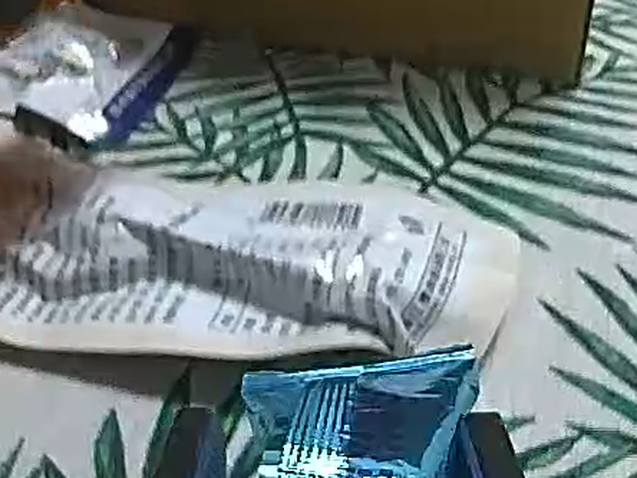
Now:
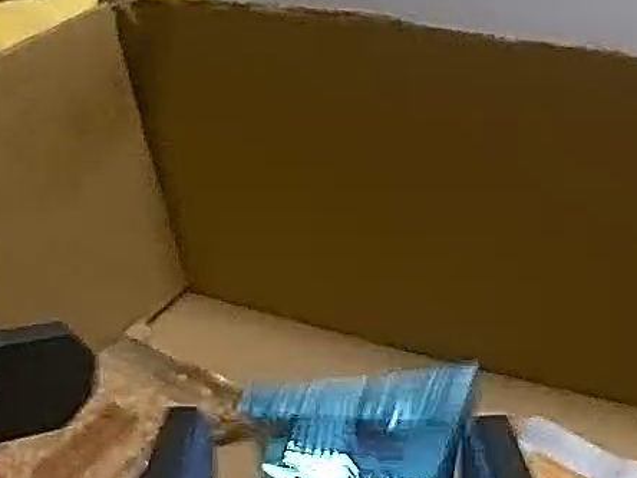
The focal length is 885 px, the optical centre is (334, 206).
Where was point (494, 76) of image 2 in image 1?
out of view
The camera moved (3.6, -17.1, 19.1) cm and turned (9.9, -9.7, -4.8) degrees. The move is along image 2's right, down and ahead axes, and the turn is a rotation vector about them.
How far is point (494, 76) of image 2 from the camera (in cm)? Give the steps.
In image 1: out of view, so can't triangulate
Depth ≈ 26.2 cm
